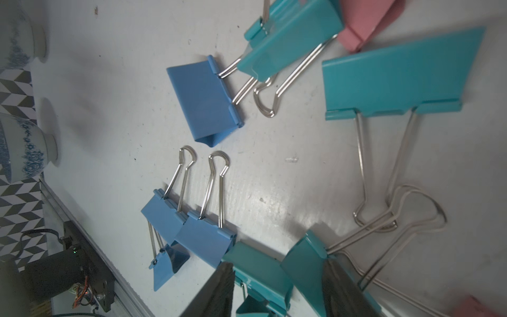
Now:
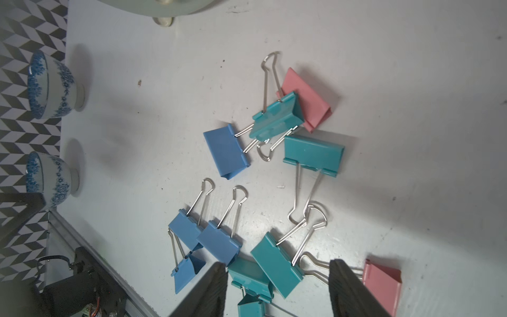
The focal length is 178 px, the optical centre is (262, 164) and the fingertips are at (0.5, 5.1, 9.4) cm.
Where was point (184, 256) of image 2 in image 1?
[160, 248]
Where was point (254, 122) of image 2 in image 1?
[248, 46]
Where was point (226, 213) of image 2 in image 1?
[209, 195]
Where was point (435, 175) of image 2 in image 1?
out of view
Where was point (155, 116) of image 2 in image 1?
[118, 59]
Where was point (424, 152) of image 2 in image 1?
out of view
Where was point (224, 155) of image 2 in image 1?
[201, 109]
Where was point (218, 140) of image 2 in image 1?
[191, 83]
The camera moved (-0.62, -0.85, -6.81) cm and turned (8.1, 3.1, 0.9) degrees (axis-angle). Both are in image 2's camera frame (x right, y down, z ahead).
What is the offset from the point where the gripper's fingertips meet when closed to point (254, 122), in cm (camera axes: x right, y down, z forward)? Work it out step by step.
In image 1: (248, 46)
Lens distortion: small
Corrected for the turn = (248, 46) rotated by (-8.1, -3.1, -0.9) degrees = (238, 79)
Parallax in y = 79 - 122 = -43 px
Pixels from centre = 79 - 164 = -85 px
Depth = (focal length · move down - pixels from centre · move ahead) / parallax = (178 · (-0.85) - (-85) · (-6.81)) / (-43) = (-151.3 - 578.85) / (-43) = -730.15 / (-43) = 17.0 cm
Right of the camera ≈ -0.8 cm
Down from the camera ≈ -3.7 cm
From the fingertips = (right, down, depth) - fingertips = (-0.8, -3.7, 17.0) - (0.5, 5.1, 9.4) = (-1.3, -8.8, 7.6) cm
Would closing now pinch that exact spot? no
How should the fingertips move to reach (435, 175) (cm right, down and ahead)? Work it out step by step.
In image 1: out of view, so can't triangulate
Estimated depth ≈ 12.3 cm
Right of the camera = (x - centre x) · depth / focal length = (435 - 262) · 12.3 / 178 = 12.0 cm
Down from the camera = (y - centre y) · depth / focal length = (175 - 164) · 12.3 / 178 = 0.8 cm
From the fingertips = (right, down, depth) - fingertips = (12.0, 0.8, 12.3) - (0.5, 5.1, 9.4) = (11.5, -4.3, 2.9) cm
Would closing now pinch that exact spot? no
